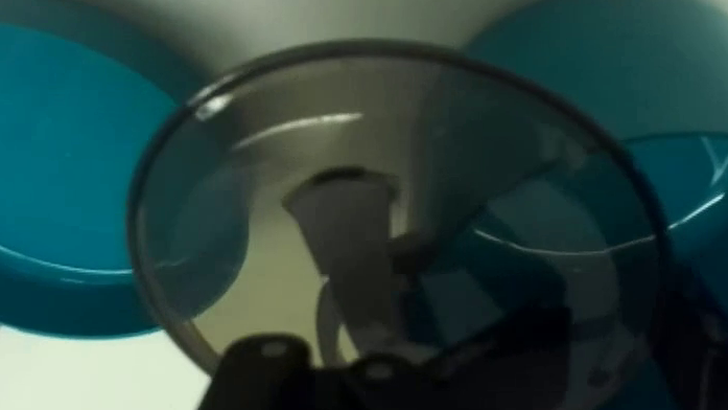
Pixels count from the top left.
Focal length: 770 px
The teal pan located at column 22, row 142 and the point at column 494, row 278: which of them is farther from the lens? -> That's the teal pan located at column 22, row 142.
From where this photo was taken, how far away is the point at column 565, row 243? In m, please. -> 0.150 m from the camera.
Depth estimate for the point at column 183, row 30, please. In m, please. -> Depth: 0.213 m.
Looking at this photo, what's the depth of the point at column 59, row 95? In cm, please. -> I'd estimate 22.4 cm.
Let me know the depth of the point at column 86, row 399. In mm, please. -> Approximately 327 mm.
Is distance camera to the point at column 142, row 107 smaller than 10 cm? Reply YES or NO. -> NO.
